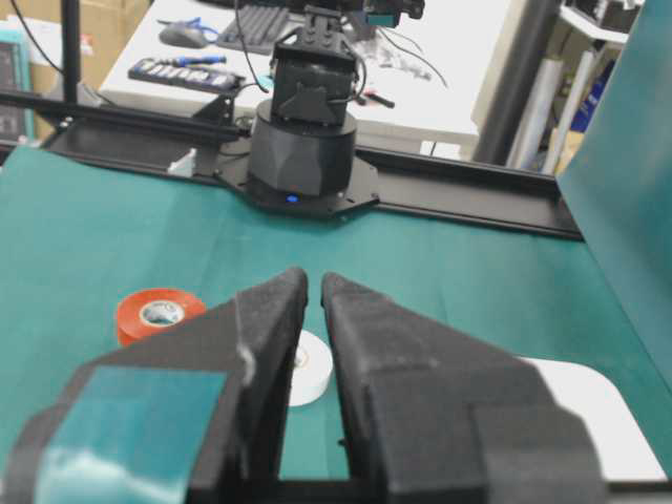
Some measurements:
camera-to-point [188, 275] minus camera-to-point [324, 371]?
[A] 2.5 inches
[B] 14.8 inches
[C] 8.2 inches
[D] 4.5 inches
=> [D] 4.5 inches
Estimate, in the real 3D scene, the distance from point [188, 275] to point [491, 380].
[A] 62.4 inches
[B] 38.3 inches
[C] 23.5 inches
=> [C] 23.5 inches
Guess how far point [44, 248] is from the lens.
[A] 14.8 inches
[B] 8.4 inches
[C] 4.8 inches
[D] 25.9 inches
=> [D] 25.9 inches
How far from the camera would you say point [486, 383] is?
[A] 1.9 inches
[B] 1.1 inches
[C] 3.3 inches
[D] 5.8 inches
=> [C] 3.3 inches
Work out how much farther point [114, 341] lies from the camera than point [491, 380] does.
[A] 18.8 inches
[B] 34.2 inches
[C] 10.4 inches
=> [A] 18.8 inches
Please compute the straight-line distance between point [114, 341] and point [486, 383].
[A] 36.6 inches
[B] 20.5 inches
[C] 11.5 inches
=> [B] 20.5 inches
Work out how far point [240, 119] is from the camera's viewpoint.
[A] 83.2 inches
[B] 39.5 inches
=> [B] 39.5 inches
